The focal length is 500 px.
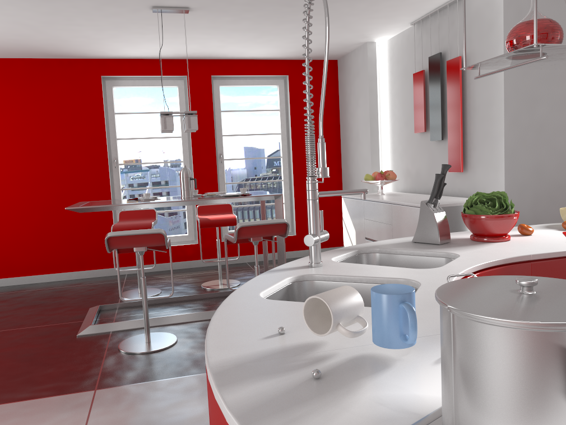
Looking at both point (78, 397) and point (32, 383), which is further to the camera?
point (32, 383)

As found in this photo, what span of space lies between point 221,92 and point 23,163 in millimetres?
2494

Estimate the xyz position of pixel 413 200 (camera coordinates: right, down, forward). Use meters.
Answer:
(1.13, -0.10, 4.31)

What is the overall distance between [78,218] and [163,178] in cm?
111

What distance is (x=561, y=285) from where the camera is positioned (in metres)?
0.56

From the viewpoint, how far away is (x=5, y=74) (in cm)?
565

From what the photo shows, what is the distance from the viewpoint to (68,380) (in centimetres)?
302

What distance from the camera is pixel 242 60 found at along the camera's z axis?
6301mm

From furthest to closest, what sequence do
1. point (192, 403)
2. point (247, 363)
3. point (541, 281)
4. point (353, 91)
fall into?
point (353, 91), point (192, 403), point (247, 363), point (541, 281)

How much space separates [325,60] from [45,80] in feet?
17.2

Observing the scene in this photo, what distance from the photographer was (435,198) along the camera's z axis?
2062 millimetres

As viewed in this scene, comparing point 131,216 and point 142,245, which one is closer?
point 142,245

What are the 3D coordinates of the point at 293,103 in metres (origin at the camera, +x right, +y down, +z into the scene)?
(0.14, -1.43, 6.51)

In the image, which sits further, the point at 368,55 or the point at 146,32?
the point at 368,55

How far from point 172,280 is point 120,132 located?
3033 mm

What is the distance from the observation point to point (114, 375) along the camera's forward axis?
3.07 m

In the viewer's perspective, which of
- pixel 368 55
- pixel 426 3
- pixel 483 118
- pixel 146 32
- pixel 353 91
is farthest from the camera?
pixel 353 91

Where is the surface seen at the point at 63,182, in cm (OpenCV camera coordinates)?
(-260, -35, 589)

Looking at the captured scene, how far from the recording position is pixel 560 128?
10.1 ft

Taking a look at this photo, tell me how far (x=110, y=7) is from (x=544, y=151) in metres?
3.49

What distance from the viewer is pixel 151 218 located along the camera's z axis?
5204mm

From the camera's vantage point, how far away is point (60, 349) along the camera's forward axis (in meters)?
3.58

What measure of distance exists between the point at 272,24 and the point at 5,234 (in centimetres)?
386
